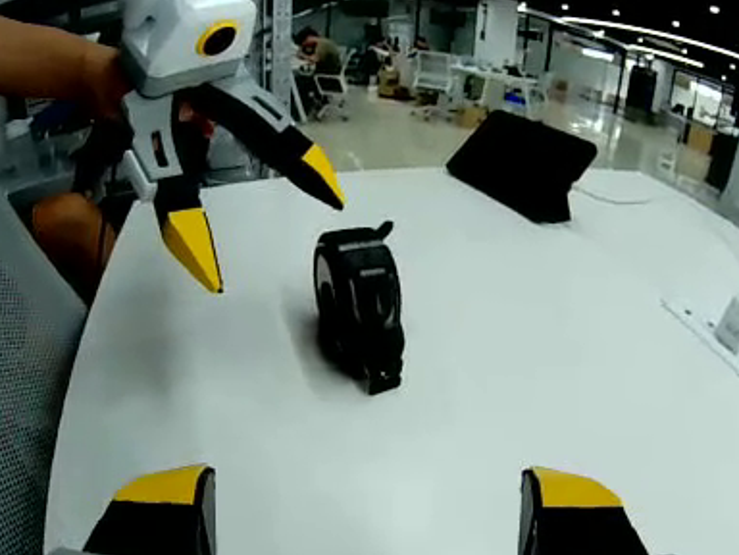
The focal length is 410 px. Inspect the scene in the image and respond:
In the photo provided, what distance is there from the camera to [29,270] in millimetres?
263

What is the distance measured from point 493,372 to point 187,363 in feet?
0.749

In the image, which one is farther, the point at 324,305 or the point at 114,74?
the point at 324,305

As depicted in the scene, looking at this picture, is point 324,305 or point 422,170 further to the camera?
point 422,170

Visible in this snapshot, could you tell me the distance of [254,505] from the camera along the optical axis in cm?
19.1

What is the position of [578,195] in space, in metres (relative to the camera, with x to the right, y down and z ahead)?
(0.373, -0.145, 0.650)

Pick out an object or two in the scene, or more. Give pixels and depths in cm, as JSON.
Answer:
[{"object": "tape measure", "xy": [356, 307], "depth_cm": 25.4}]

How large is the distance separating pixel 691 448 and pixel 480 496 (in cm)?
18.2

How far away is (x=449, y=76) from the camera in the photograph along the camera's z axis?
475.3 cm

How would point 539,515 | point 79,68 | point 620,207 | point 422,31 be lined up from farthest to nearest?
1. point 422,31
2. point 620,207
3. point 79,68
4. point 539,515

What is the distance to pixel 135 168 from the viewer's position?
0.676 ft

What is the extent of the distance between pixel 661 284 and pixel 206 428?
511mm

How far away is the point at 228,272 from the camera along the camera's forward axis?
383 millimetres

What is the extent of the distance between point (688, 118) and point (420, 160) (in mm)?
4244

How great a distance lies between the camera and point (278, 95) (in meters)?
0.950

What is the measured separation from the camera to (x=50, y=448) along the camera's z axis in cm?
22.0

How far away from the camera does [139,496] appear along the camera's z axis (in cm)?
7.8

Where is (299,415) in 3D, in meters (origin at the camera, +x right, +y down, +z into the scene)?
(-0.045, 0.088, 0.248)
